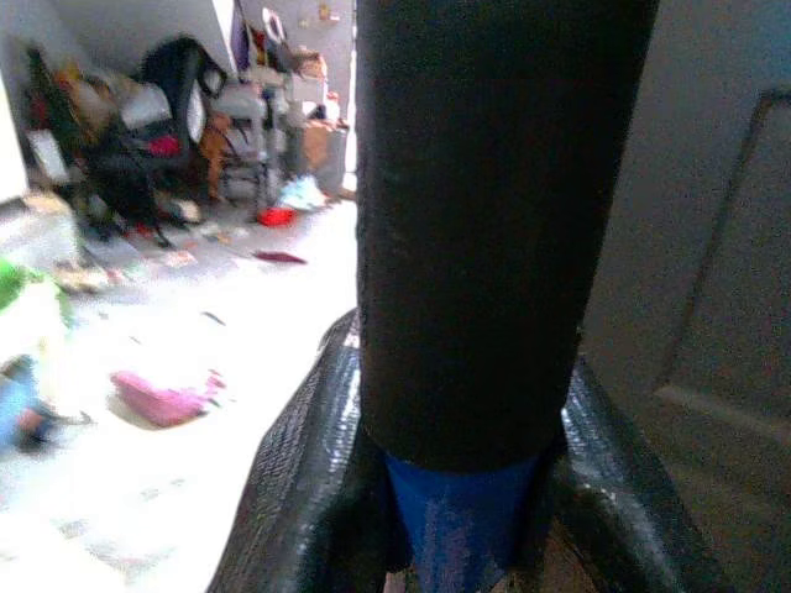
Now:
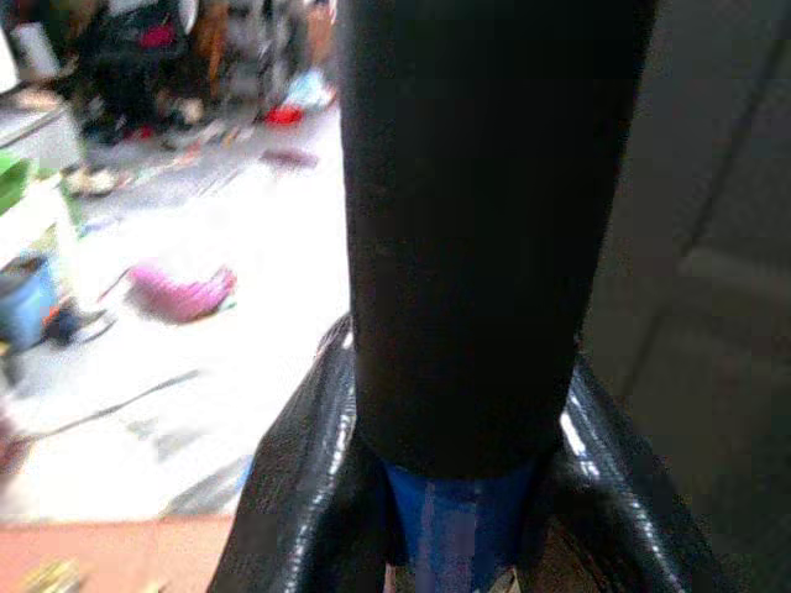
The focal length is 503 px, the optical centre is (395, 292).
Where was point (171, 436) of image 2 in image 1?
[138, 554]
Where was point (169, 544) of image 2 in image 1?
out of view
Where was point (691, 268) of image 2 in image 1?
[660, 396]
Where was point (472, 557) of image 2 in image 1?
on the gripper
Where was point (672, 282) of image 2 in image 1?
[644, 408]
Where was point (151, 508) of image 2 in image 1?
out of view
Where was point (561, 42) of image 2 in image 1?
on the gripper
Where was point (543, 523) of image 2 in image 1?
on the gripper
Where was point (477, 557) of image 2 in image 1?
on the gripper
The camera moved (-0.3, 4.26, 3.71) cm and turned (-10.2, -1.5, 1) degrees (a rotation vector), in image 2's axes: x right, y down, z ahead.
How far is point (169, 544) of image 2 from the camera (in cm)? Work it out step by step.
In image 1: out of view, so can't triangulate
Depth by eye ≈ 88.6 cm
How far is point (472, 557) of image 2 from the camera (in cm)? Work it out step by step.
In image 1: it moves with the camera, so can't triangulate
Depth by eye ≈ 6.6 cm
